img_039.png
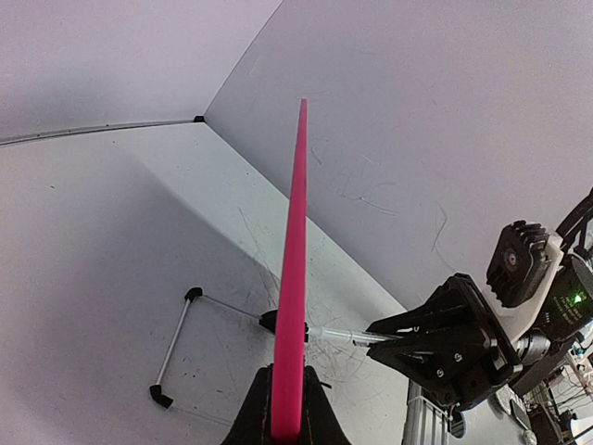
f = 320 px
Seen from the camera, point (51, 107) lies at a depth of 14.9 in.
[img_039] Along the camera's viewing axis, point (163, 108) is 24.8 in out.
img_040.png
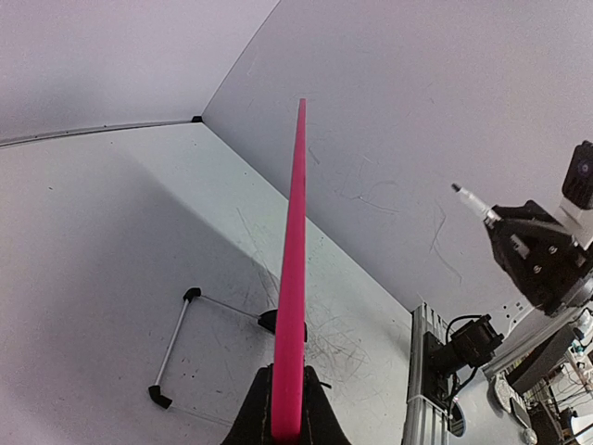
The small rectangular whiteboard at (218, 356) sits 13.0 in from the camera.
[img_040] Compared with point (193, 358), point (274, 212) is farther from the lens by 13.4 in.
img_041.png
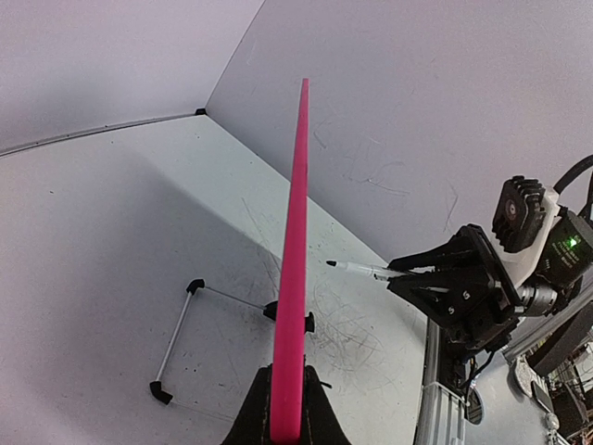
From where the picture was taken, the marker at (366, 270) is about 9.2 in away.
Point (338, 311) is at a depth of 19.2 in.
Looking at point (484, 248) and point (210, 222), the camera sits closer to point (484, 248).
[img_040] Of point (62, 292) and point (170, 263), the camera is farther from point (170, 263).
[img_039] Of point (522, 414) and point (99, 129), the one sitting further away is point (522, 414).
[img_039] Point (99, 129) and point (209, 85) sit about 12.1 in from each other.
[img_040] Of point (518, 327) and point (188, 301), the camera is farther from point (518, 327).
